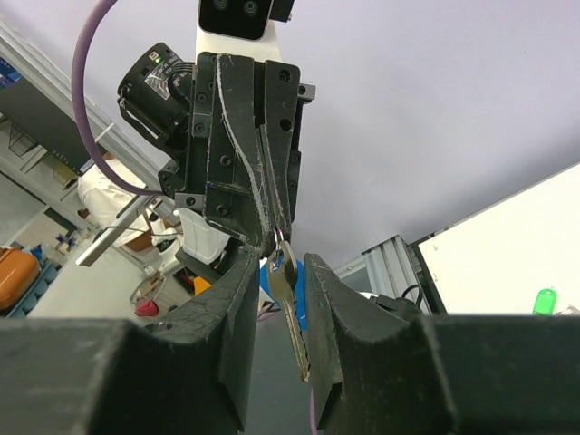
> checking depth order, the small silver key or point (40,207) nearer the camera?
The small silver key.
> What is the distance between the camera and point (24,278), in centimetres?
205.8cm.
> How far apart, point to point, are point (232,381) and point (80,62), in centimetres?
23.3cm.
